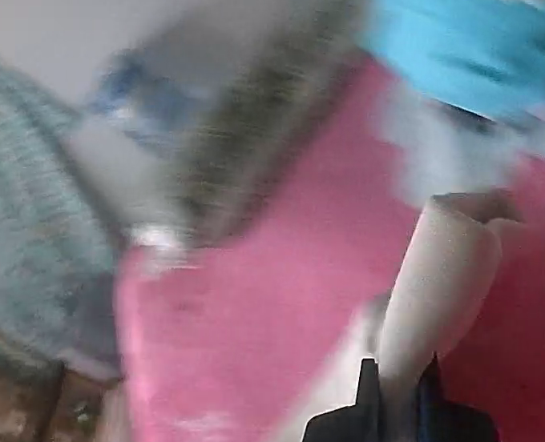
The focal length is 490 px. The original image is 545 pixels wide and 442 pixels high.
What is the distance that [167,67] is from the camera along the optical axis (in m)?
1.84

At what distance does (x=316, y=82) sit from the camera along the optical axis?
1.765 ft

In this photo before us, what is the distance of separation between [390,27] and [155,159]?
5.654ft

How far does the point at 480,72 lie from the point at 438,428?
0.23m

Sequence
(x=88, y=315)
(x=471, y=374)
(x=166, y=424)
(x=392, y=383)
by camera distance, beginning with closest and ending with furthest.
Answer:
1. (x=392, y=383)
2. (x=471, y=374)
3. (x=166, y=424)
4. (x=88, y=315)

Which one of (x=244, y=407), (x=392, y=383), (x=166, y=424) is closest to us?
(x=392, y=383)

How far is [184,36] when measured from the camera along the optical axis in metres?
1.82

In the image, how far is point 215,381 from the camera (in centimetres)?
36.2

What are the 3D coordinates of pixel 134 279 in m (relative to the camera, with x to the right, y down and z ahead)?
(-0.194, 0.076, 0.664)

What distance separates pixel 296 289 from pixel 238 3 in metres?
1.75

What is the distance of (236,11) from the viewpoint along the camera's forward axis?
1.84 metres

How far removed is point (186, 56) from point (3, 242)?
1028 millimetres

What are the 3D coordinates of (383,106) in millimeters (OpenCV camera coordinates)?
(96, -104, 428)

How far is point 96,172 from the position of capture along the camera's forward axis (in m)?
1.86

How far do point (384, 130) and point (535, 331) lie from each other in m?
0.25

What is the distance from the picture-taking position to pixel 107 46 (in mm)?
1747

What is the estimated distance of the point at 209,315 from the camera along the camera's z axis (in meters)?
0.43

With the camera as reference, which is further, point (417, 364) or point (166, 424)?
point (166, 424)

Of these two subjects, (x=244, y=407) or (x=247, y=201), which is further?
(x=247, y=201)

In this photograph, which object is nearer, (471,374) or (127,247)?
(471,374)

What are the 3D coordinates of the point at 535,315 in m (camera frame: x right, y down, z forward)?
(0.111, 0.040, 0.186)

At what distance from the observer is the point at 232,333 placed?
38.3cm

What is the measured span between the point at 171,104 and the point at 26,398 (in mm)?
1339
